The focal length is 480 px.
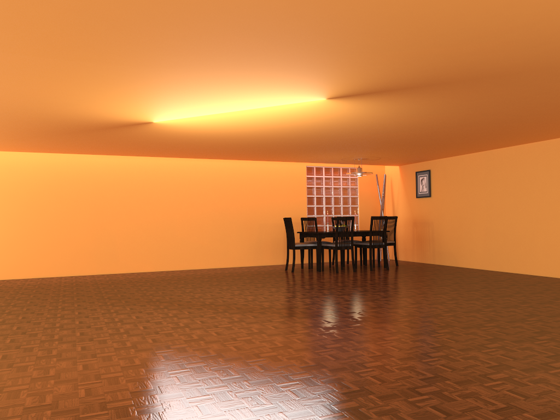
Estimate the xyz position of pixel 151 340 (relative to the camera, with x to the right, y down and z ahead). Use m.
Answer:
(-0.82, 0.84, 3.12)

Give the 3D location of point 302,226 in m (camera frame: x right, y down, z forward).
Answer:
(0.36, 0.26, 7.92)

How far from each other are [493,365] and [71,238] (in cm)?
612

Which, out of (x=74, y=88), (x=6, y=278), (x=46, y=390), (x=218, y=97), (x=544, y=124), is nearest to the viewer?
(x=46, y=390)

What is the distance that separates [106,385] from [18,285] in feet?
14.8

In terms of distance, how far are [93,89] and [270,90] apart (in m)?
1.27

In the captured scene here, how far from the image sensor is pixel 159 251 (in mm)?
7505

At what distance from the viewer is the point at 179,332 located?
10.9ft

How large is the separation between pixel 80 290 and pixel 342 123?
344 centimetres

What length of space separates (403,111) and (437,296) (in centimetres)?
181

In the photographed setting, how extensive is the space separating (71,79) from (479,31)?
8.23 ft

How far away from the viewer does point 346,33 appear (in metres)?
2.49

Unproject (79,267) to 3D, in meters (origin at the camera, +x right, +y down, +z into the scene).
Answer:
(-2.91, 0.83, 7.04)

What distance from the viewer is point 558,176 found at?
595 centimetres

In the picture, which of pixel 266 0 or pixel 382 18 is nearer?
pixel 266 0

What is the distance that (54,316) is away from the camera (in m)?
3.95

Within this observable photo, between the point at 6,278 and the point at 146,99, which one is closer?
the point at 146,99

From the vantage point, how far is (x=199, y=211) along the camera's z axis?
7.77 meters

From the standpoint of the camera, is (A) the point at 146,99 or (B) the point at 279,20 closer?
(B) the point at 279,20

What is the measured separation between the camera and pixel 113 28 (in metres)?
2.38

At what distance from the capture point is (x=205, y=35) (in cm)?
249

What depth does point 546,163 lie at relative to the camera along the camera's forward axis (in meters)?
6.09

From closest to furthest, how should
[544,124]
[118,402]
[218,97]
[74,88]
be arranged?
1. [118,402]
2. [74,88]
3. [218,97]
4. [544,124]
